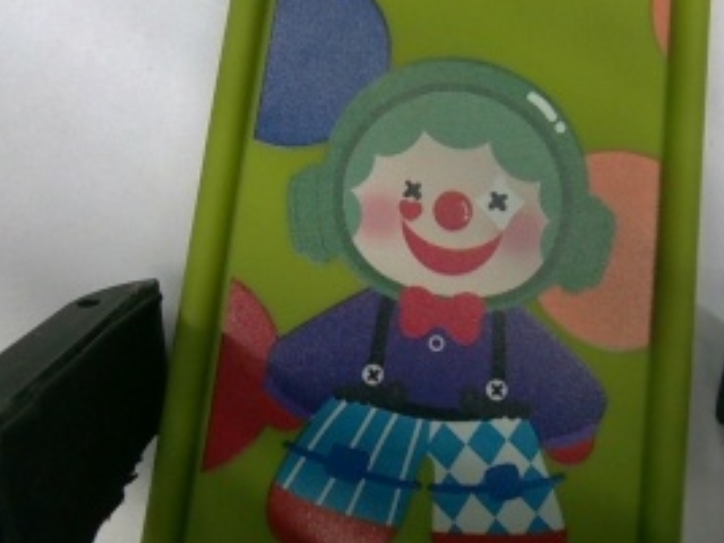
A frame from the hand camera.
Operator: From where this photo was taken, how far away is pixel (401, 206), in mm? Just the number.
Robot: 89
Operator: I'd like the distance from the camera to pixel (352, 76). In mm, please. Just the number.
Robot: 92
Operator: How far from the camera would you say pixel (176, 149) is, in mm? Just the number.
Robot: 104
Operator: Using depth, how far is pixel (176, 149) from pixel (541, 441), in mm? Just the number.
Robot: 77
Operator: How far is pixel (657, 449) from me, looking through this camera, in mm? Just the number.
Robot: 83
